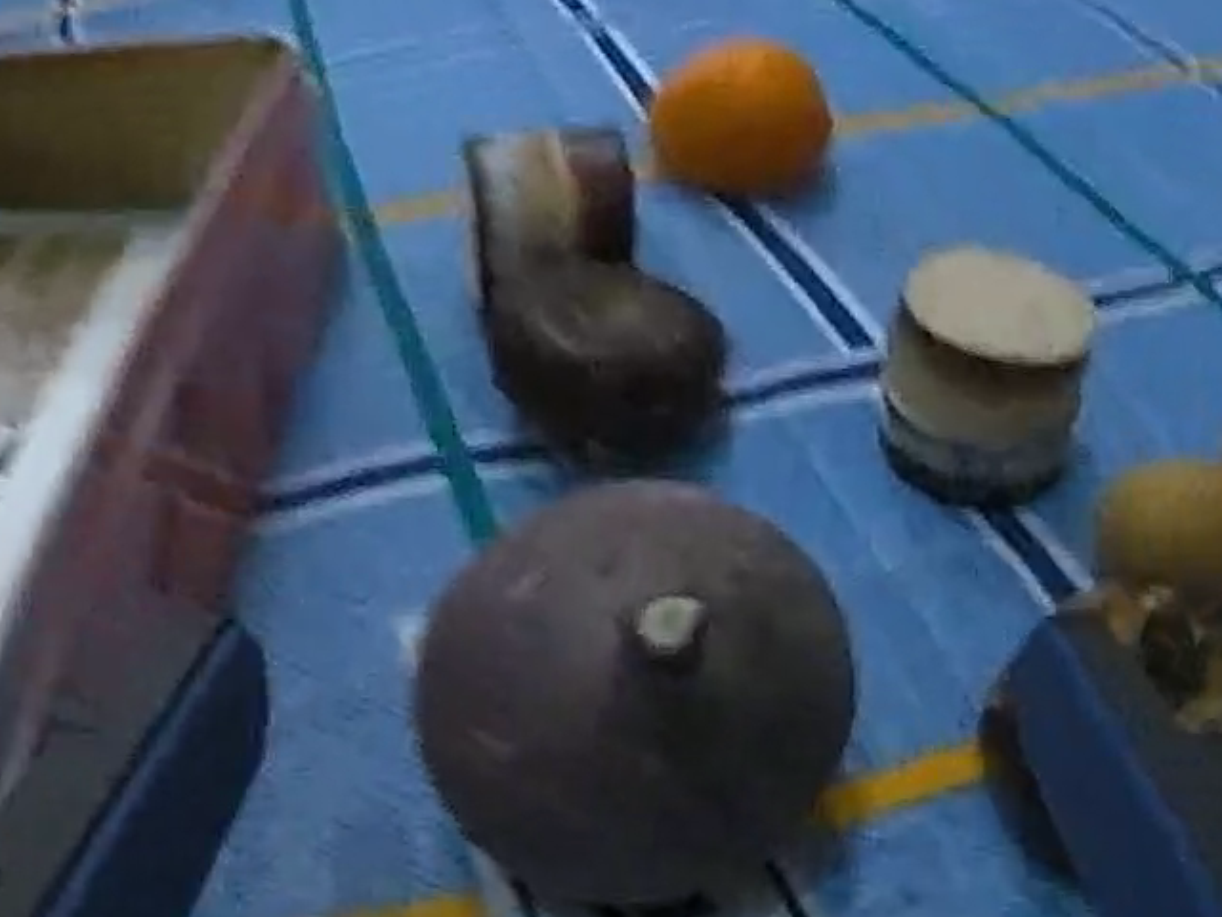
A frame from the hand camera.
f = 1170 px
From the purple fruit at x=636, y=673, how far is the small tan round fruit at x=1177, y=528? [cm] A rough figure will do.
The distance is about 9 cm.
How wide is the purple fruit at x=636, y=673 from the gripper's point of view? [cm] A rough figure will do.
It measures about 5 cm.
